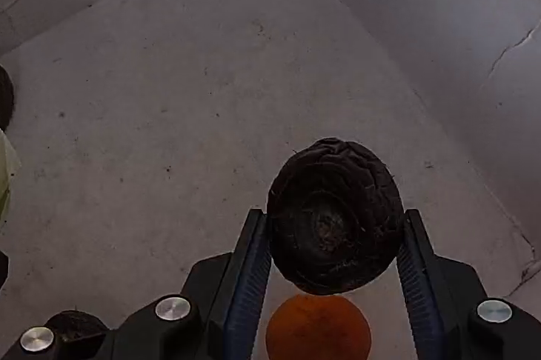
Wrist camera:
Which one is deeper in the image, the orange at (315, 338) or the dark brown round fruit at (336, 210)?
the orange
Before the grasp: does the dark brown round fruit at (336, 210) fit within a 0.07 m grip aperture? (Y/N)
Y
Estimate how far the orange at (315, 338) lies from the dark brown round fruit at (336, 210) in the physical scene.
6.4 cm
